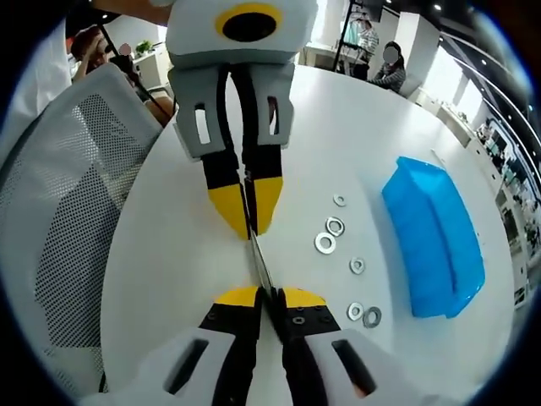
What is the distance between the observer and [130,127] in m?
0.170

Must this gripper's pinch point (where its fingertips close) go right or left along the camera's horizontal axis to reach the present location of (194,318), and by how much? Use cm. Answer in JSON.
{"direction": "left", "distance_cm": 6.0}

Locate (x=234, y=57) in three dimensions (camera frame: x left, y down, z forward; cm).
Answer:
(2.1, -8.5, 7.4)

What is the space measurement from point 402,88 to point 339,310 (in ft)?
7.562

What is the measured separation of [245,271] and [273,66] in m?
0.147

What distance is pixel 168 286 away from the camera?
113 mm

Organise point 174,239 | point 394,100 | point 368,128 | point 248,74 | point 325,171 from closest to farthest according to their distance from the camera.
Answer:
1. point 248,74
2. point 174,239
3. point 325,171
4. point 368,128
5. point 394,100

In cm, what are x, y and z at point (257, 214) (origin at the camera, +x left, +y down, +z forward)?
(1.0, 0.5, 12.4)

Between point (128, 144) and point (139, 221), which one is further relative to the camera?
point (128, 144)

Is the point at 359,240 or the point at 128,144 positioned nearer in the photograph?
the point at 359,240

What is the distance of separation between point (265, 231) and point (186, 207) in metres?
0.079

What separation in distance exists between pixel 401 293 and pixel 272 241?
13.7 cm

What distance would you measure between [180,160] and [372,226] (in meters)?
0.223

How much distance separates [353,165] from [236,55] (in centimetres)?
18.7

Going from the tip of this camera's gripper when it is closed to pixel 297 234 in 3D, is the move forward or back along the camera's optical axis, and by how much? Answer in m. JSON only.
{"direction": "forward", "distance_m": 0.024}

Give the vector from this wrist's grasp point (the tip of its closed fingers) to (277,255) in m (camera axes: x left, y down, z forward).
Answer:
(-0.001, -0.024, 0.013)

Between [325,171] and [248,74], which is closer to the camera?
[248,74]

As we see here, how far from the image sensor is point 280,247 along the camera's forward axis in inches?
5.58

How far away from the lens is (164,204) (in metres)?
0.152

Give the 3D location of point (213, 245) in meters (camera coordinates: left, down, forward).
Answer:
(0.047, 0.031, 0.137)

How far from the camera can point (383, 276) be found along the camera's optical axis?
0.434 ft

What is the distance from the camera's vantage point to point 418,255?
12.2 centimetres

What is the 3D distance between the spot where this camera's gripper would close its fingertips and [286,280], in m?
0.010

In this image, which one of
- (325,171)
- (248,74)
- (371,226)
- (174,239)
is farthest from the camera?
(325,171)

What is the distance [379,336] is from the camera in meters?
0.102

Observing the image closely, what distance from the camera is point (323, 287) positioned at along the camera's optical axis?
0.126 meters

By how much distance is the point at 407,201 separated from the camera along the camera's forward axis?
141mm
